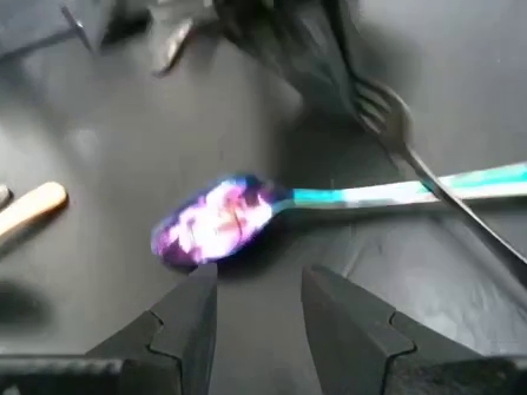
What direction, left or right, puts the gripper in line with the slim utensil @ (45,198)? left
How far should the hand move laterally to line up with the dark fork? right 0.072 metres
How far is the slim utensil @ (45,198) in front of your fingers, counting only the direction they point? 0.121 metres
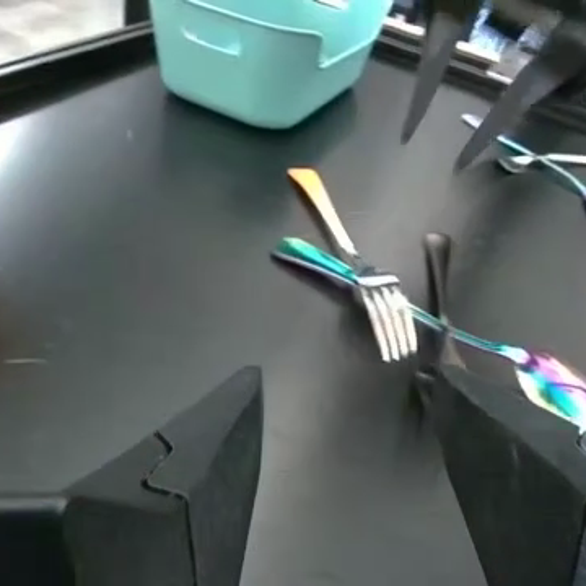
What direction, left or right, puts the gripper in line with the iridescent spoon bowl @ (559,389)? right
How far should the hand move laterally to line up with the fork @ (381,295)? right 0.032 metres
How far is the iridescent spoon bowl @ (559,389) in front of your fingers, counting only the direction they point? 0.109 metres
